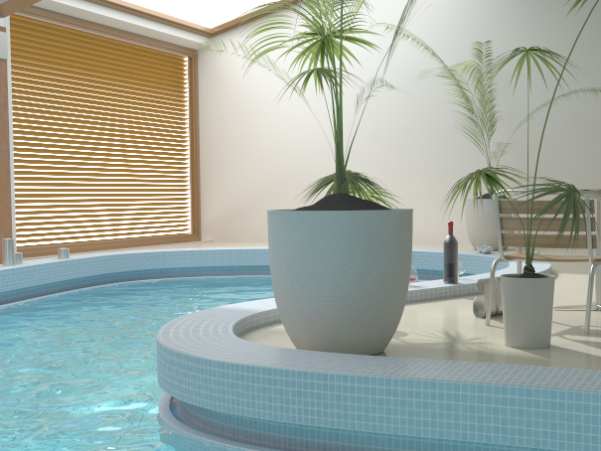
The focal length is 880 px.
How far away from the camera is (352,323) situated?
147 inches

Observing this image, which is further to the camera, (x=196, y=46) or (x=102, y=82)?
(x=196, y=46)

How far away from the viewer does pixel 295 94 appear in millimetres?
13216

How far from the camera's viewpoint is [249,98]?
534 inches

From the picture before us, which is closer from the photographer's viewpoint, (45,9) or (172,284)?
(172,284)

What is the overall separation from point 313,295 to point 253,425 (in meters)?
0.61

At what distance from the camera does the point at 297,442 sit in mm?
3327

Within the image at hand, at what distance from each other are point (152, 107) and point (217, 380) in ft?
34.0

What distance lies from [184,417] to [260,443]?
562mm

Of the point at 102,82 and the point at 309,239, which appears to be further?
the point at 102,82

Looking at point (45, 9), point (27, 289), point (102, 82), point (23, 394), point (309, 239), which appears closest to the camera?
point (309, 239)

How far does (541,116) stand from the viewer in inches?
460

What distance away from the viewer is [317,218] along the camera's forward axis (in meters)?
3.68

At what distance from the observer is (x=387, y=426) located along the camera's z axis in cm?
306

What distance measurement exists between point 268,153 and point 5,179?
15.8 feet

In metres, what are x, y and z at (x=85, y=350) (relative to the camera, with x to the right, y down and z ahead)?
(-1.37, 0.79, 5.61)

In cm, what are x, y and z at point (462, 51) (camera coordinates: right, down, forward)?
(222, -239, 1211)

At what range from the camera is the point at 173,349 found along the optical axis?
3.66 m

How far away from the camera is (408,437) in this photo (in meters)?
3.13

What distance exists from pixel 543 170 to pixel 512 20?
2.05 meters

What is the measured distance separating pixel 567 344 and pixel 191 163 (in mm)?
10334

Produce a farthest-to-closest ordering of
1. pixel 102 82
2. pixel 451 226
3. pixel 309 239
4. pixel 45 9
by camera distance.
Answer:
pixel 102 82, pixel 45 9, pixel 451 226, pixel 309 239

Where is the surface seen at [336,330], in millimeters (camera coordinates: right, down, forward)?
(152, 447, 3740)
